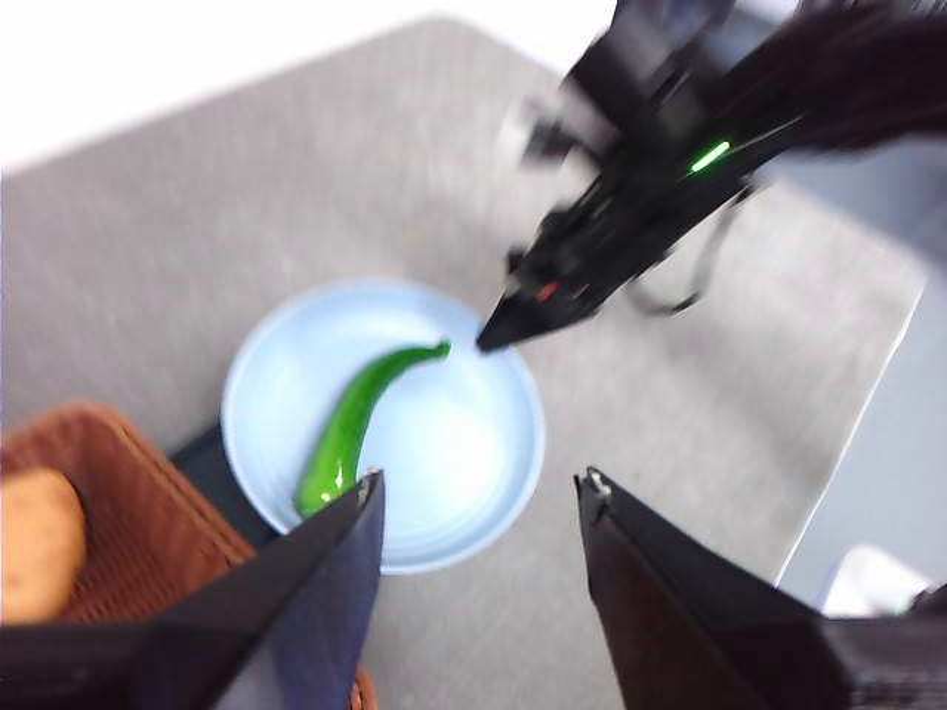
Question: Which way, right or left, must a person slide the pepper in this image to put it in line with the gripper?
Answer: right

Question: Is the plate located at (459,459) left or right of the fingertips from this viewpoint?
Answer: left

Question: Is it true that advancing the gripper 32 inches would make its fingertips undershoot the plate located at (459,459)?
Answer: No

